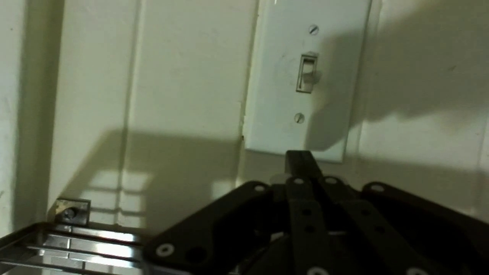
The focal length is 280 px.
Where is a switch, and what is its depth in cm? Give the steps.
Pixel: (306, 74)
Opposite edges: (305, 93), (310, 54)
Size in pixels = √((310 - 305)² + (93 - 54)²) = 39 px
Actual size ≈ 2.6 cm
Distance from the camera = focal length · actual size / size in pixels = 280 · 2.6 / 39 = 18.7 cm
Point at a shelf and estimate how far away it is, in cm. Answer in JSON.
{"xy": [110, 248], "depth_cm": 20.2}
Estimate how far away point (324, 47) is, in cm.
19.2
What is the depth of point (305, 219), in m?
0.093
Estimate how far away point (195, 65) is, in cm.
19.9
